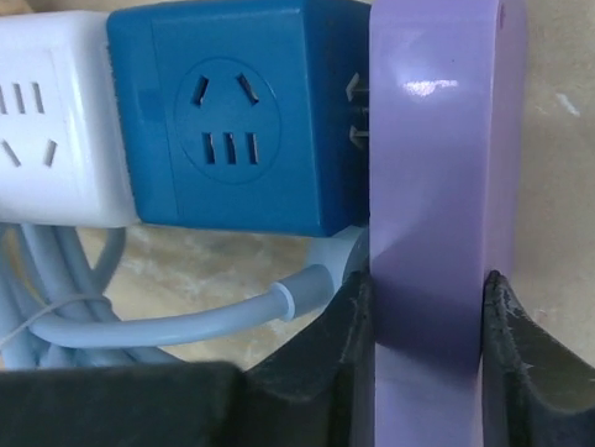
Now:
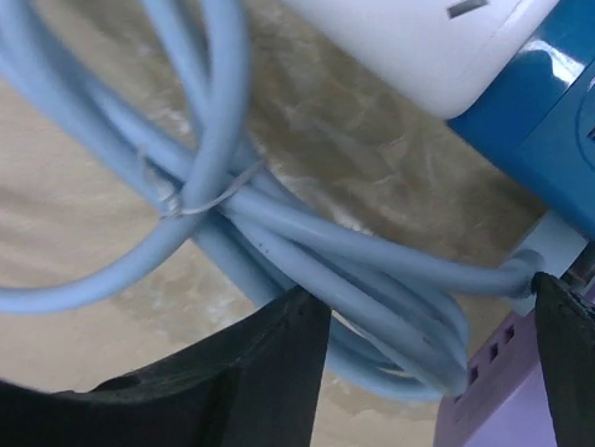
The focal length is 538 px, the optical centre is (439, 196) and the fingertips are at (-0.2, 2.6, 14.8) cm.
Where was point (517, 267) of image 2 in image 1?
[276, 290]
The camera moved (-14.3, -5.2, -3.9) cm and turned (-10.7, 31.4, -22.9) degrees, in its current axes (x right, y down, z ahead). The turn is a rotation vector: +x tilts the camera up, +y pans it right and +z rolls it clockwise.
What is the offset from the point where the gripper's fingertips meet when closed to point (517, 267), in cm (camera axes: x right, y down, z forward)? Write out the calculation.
Same point in image 1: (276, 290)
Lens distortion: small
With the camera's turn undone = (276, 290) rotated by (10.7, -31.4, 22.9) degrees = (-169, 28)
Parallax in x = -169 − 517 = -686 px
Pixels from centre = -169 − 439 = -608 px
Depth = (focal length × move right − pixels from centre × move ahead) / parallax = (538 × (-14.3) − (-608) × (-3.9)) / (-686) = (-7693.4 − 2371.2) / (-686) = -10064.6 / (-686) = 14.7 cm
Right of the camera = (x − centre x) × depth / focal length = (517 − 439) × 14.7 / 538 = 2.1 cm
Down from the camera = (y − centre y) × depth / focal length = (267 − 196) × 14.7 / 538 = 1.9 cm
Offset = (right, down, depth) − fingertips = (2.1, 1.9, 14.7) − (-0.2, 2.6, 14.8) = (2.3, -0.7, -0.1) cm
Between the fingers? maybe
